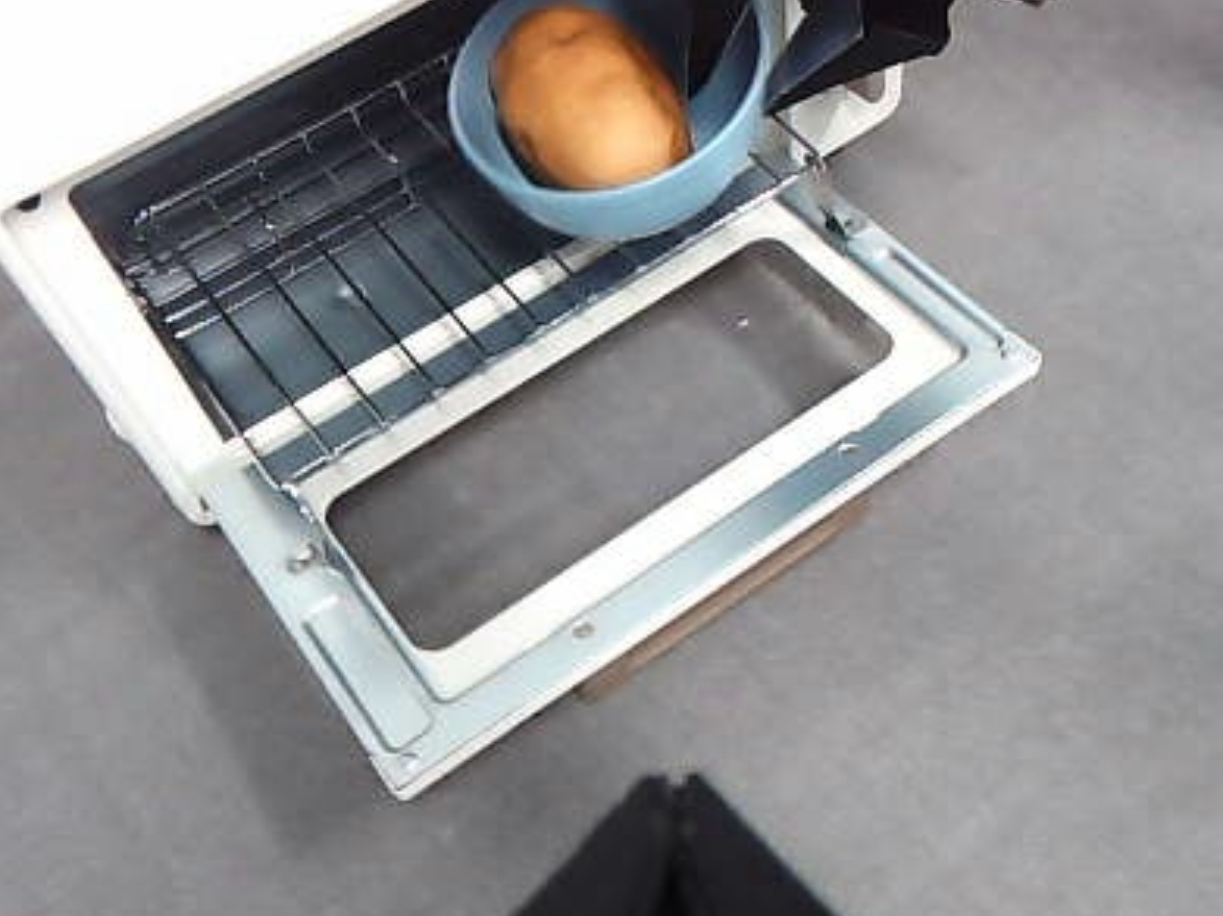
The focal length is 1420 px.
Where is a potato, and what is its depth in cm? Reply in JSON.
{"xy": [589, 95], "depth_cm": 52.2}
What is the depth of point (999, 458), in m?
0.573
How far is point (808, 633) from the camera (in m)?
0.541
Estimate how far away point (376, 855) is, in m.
0.511
